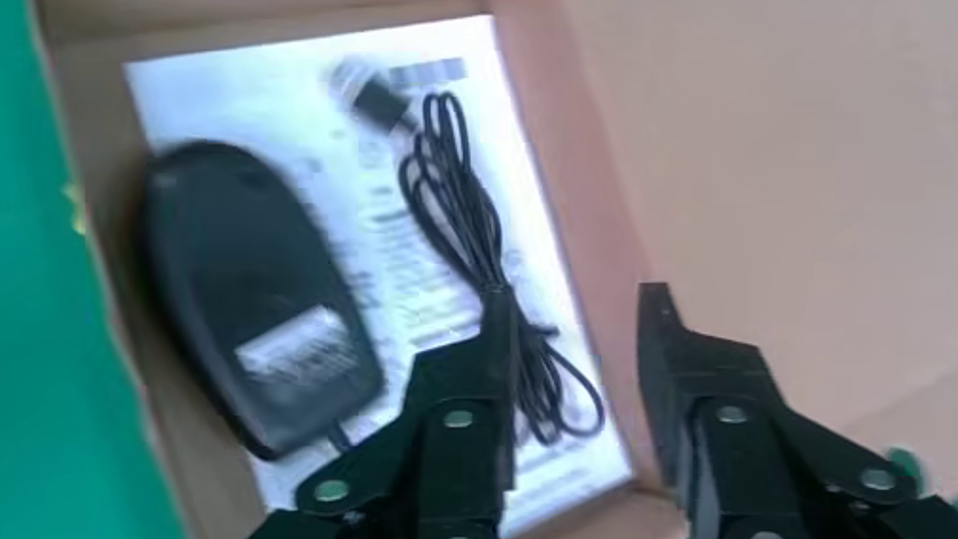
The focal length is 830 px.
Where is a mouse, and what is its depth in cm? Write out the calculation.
Location: (251, 297)
Endpoints: (173, 147), (329, 434)
Size in the image = √((329 - 173)² + (434 - 147)²) = 327 px
Real size ≈ 10.9 cm
Distance = focal length × real size / size in the image = 830 × 10.9 / 327 = 27.7 cm
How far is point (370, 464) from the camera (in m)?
0.101
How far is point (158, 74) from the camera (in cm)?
28.9
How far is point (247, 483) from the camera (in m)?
0.284
